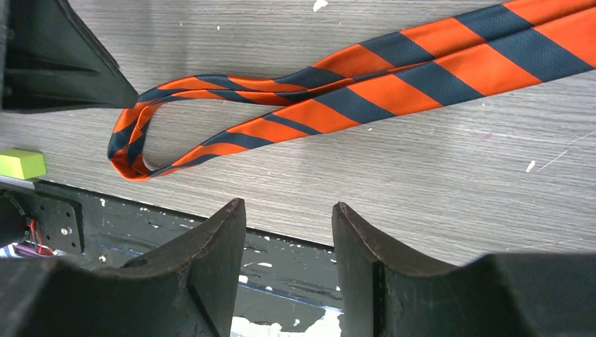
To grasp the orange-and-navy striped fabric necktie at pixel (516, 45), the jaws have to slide right.
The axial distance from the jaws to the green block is 13 cm.
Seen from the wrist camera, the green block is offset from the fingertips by 29 cm to the left.
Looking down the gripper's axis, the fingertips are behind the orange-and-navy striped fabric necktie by 9 cm.
